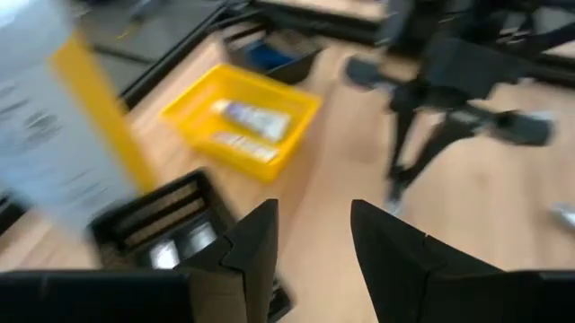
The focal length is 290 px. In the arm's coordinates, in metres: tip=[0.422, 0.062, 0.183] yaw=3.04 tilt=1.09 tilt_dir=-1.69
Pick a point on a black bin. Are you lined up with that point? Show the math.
Black bin: pixel (172, 234)
Spot straight below the gripper: below the picture
Error right in the picture ≈ -0.124 m
Error up in the picture ≈ 0.085 m
Picture right, in the arm's axes = (cos(yaw), sin(yaw)) = (cos(3.04), sin(3.04)) = (-0.995, 0.101)
Picture up, in the arm's axes = (-sin(yaw), cos(yaw)) = (-0.101, -0.995)
Move = error right × picture right + error up × picture up = -0.124 × (-0.995, 0.101) + 0.085 × (-0.101, -0.995) = (0.115, -0.097) m
Goal = tip + move = (0.422, 0.062) + (0.115, -0.097) = (0.537, -0.035) m
Length of the move = √(0.115² + (-0.097)²) = 0.150 m
Lined up (within 0.02 m)? 0.150 ≥ 0.02, so no
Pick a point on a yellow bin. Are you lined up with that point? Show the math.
Yellow bin: pixel (247, 117)
Spot straight below the gripper: below the picture
Error right in the picture ≈ -0.060 m
Error up in the picture ≈ 0.235 m
Picture right, in the arm's axes = (cos(yaw), sin(yaw)) = (cos(3.04), sin(3.04)) = (-0.995, 0.101)
Picture up, in the arm's axes = (-sin(yaw), cos(yaw)) = (-0.101, -0.995)
Move = error right × picture right + error up × picture up = -0.060 × (-0.995, 0.101) + 0.235 × (-0.101, -0.995) = (0.036, -0.240) m
Goal = tip + move = (0.422, 0.062) + (0.036, -0.240) = (0.458, -0.178) m
Length of the move = √(0.036² + (-0.240)²) = 0.243 m
Lined up (within 0.02 m)? 0.243 ≥ 0.02, so no
